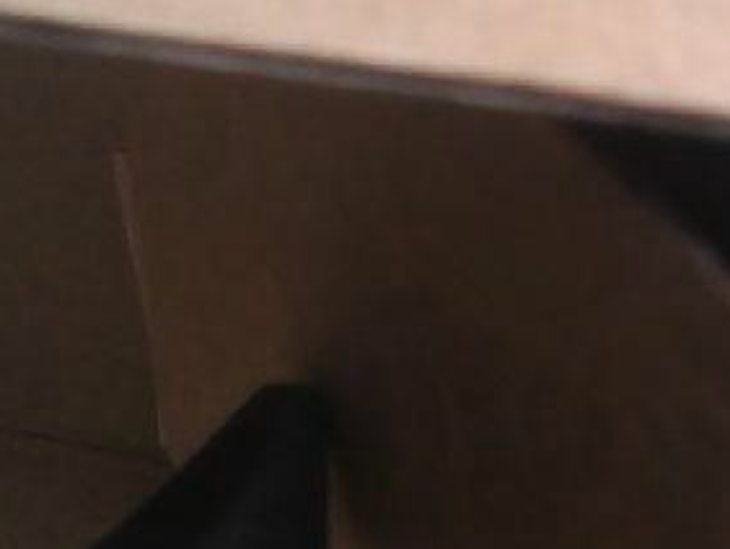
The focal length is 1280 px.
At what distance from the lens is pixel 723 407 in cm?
6.6

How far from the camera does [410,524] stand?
0.111 m

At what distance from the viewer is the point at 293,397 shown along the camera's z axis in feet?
0.383

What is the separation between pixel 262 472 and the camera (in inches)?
4.03

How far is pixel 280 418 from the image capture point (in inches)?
4.39

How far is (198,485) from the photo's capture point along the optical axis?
101 mm

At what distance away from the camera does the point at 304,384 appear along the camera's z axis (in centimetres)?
12.2
